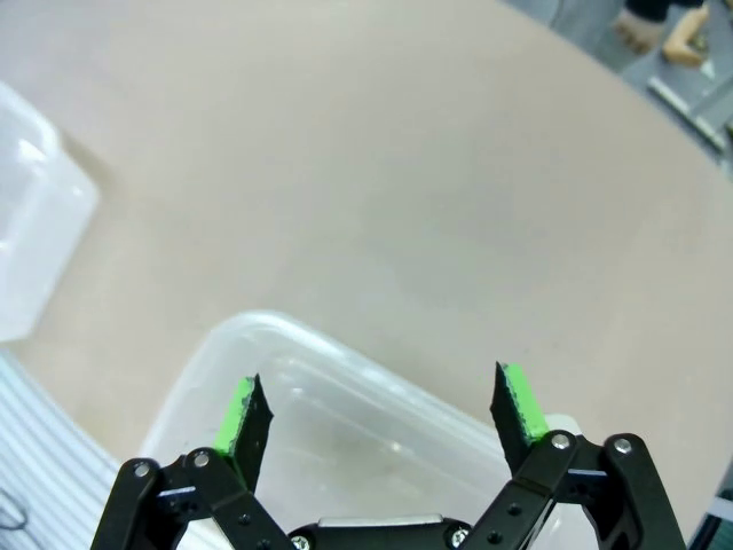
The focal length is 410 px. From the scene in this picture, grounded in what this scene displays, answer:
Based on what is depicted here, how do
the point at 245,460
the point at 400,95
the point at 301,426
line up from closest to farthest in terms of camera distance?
1. the point at 245,460
2. the point at 301,426
3. the point at 400,95

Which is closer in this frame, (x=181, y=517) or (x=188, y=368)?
(x=181, y=517)

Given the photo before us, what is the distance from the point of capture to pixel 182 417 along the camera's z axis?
308 mm

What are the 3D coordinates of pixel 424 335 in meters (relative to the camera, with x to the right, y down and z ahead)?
(0.045, 0.040, 0.325)

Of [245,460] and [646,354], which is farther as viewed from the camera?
[646,354]

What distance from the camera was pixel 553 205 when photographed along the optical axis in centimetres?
34.4

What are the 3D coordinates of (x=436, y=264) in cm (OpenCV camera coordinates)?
(5.7, -1.6, 33.3)

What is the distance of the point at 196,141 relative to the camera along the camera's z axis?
13.41 inches

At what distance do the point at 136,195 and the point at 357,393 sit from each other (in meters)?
0.260

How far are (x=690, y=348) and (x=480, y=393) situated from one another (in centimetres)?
23.8

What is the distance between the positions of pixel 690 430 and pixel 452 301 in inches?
11.66

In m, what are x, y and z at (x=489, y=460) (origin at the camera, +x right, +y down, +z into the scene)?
(0.101, 0.144, 0.312)

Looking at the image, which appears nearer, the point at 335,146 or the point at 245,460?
the point at 245,460

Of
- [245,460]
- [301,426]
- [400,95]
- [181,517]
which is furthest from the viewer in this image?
[400,95]

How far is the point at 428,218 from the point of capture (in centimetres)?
33.8

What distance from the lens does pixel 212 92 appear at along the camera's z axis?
0.348m

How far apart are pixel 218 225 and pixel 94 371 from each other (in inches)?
6.85

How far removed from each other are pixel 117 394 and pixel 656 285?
50.7 cm

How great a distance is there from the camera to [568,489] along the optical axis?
0.091 metres

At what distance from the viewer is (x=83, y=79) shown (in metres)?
0.349

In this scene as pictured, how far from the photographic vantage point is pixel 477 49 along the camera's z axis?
363 millimetres

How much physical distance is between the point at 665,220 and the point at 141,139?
52.5 cm

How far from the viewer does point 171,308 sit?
0.320m
